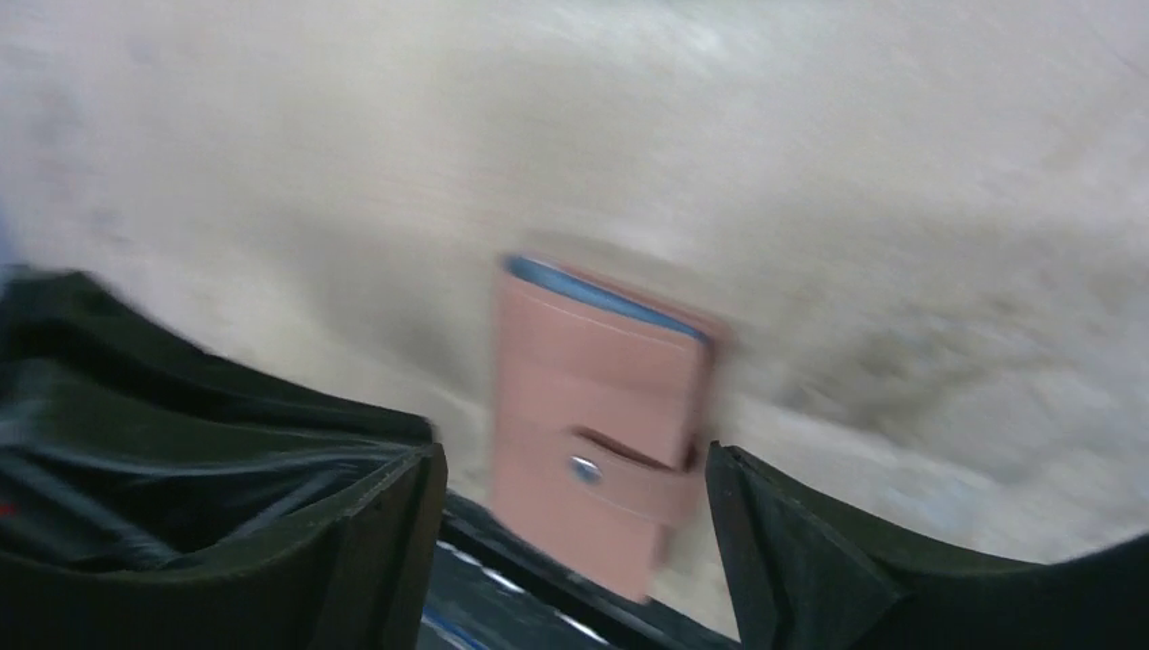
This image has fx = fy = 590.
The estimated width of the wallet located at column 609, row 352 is 7.2cm.
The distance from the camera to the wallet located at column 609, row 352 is 17.6cm.
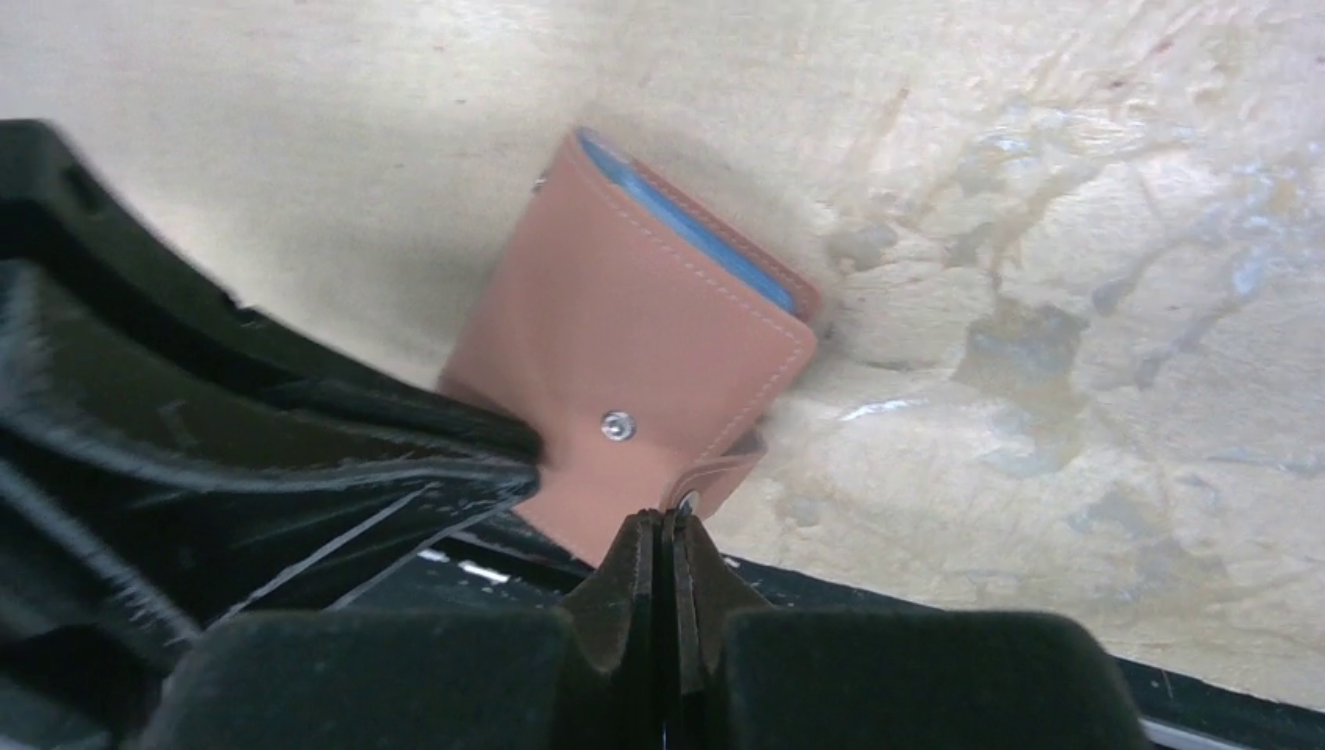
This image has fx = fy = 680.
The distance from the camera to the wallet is 16.3cm.
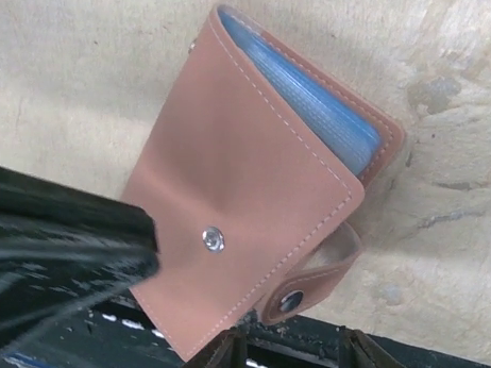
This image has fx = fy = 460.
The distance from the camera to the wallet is 13.7cm.
